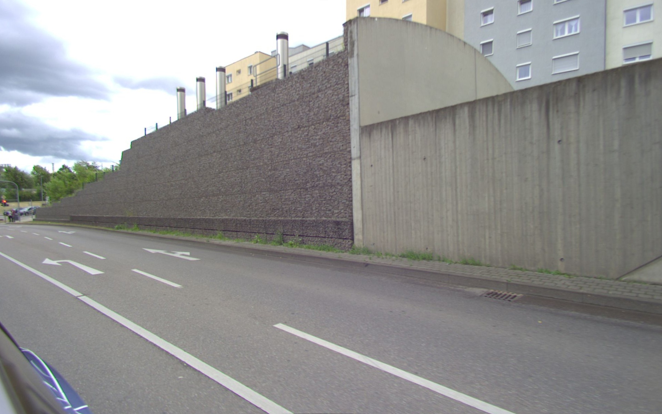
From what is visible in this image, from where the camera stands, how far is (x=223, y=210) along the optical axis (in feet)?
48.2

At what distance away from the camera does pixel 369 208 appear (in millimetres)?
8822

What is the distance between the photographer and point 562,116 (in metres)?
5.86

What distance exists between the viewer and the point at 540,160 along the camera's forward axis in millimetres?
6102

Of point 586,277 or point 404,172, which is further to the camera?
point 404,172

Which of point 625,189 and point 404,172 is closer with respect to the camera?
point 625,189

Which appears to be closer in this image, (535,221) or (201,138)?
(535,221)

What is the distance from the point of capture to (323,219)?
1011cm

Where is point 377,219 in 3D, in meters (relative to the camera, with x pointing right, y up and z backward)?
(1.15, -0.31, -8.67)

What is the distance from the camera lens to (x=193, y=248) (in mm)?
13252

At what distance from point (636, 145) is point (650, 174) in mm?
450

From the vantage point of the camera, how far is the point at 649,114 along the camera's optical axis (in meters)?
5.12

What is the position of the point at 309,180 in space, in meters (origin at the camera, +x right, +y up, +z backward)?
(-0.69, 0.81, -10.78)

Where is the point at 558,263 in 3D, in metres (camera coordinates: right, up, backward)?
(3.91, -0.94, -5.99)

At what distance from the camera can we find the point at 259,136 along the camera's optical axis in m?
13.2

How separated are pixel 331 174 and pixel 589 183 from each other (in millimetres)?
6184

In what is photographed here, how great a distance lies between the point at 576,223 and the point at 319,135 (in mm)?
6980

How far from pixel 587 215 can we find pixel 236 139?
1228 cm

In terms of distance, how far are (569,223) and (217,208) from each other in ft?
42.1

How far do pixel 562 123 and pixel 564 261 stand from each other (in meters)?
2.26

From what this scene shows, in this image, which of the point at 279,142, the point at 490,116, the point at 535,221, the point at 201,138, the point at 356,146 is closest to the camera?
the point at 535,221

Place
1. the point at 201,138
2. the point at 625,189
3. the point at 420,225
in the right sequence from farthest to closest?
the point at 201,138 → the point at 420,225 → the point at 625,189

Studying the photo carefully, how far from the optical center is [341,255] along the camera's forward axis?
348 inches
